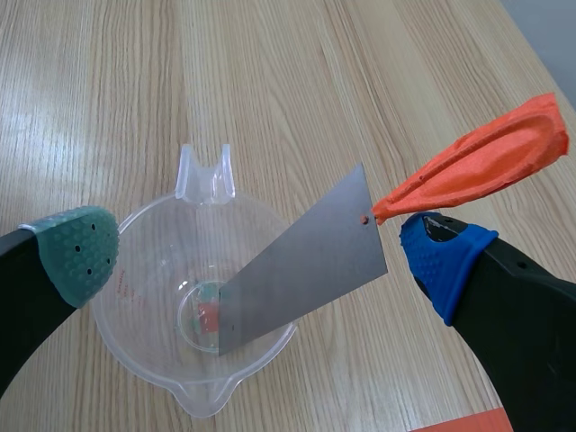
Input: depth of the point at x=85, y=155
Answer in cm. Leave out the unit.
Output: 27.3
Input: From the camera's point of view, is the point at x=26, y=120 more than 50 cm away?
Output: no
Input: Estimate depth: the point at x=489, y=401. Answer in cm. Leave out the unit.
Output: 22.6
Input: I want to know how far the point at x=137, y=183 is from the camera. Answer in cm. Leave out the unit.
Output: 26.8
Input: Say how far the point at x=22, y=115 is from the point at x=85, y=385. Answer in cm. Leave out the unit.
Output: 22.0
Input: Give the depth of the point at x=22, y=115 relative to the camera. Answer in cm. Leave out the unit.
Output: 28.2
